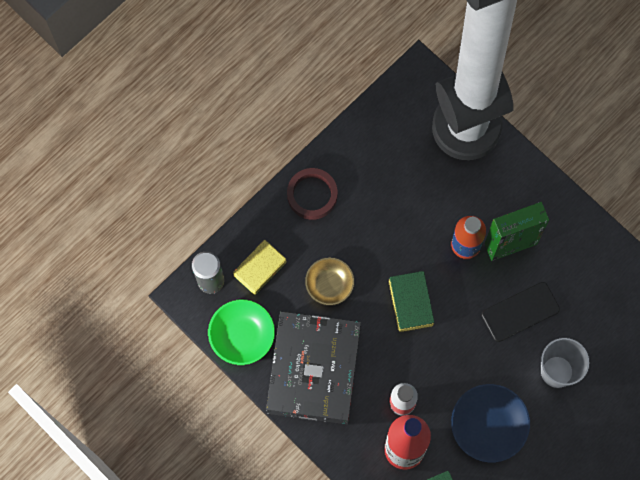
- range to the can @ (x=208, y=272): 2.93 m
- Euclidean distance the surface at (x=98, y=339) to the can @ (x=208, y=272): 1.09 m
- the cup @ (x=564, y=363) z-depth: 3.01 m
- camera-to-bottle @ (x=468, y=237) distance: 2.96 m
